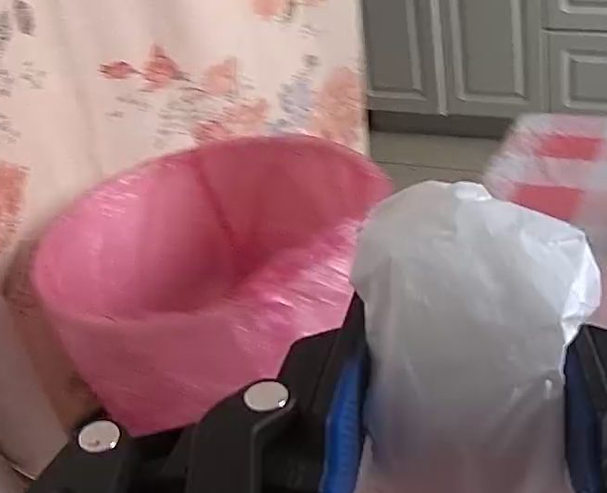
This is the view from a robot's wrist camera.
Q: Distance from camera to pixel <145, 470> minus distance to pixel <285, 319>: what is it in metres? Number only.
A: -0.180
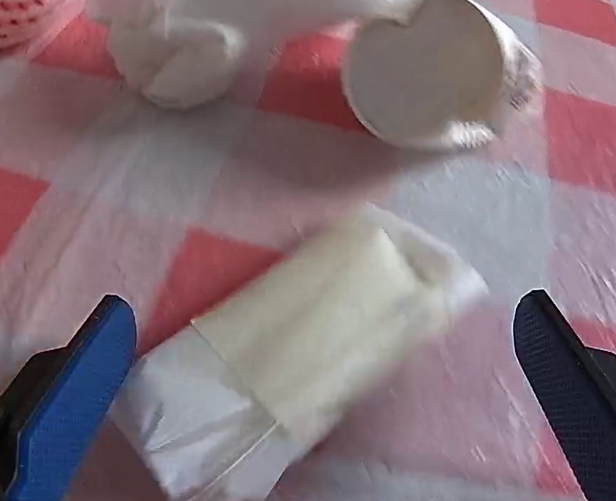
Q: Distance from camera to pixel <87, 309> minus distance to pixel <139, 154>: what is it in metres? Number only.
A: -0.032
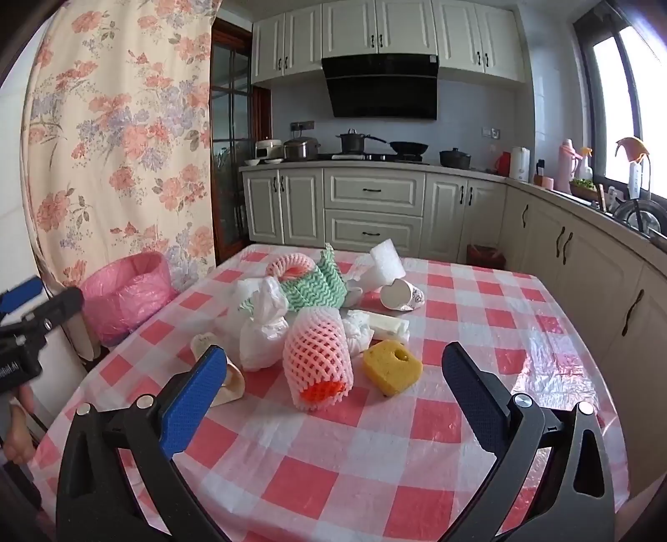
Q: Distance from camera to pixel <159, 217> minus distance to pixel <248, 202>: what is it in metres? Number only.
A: -1.453
